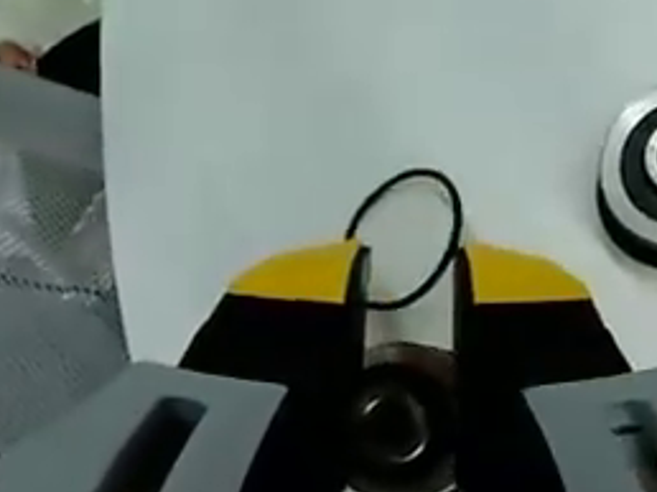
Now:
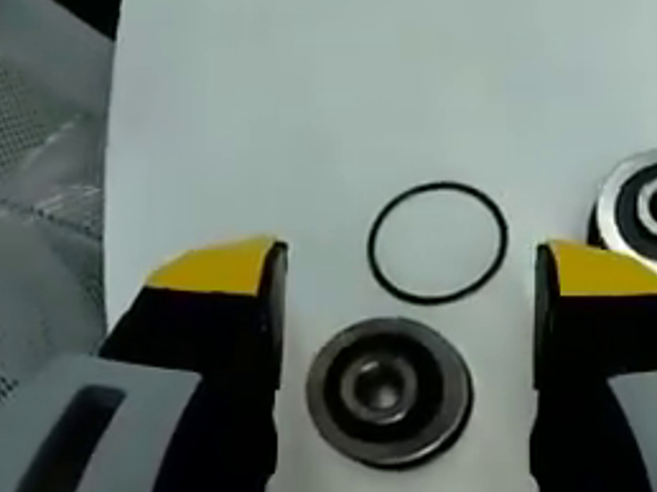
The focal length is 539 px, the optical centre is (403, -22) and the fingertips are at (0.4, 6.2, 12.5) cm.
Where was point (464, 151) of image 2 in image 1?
[464, 132]
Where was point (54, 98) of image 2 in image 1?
[59, 167]
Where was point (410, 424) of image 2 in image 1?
[429, 459]
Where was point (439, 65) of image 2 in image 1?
[414, 41]
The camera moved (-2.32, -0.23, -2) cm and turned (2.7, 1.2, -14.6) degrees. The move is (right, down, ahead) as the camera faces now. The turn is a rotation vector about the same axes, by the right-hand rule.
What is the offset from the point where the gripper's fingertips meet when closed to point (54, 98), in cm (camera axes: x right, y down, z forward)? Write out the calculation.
Same point in image 1: (59, 167)
Lens distortion: too large to triangulate
Depth by eye: about 24.2 cm
Right of the camera: about -18.9 cm
Down from the camera: about 6.4 cm
Offset = (right, down, depth) - fingertips = (-18.9, 6.4, 24.2) - (0.4, 6.2, 12.5) = (-19.3, 0.2, 11.7) cm
Is that point where the fingertips would close? no
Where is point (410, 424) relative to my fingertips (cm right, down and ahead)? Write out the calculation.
Same point in image 1: (429, 459)
Lens distortion: too large to triangulate
Depth by eye: about 9.6 cm
Right of the camera: about 0.2 cm
Down from the camera: about 10.6 cm
Offset = (right, down, depth) - fingertips = (0.2, 10.6, 9.6) - (0.4, 6.2, 12.5) = (-0.2, 4.4, -2.9) cm
Is that point where the fingertips would close? no
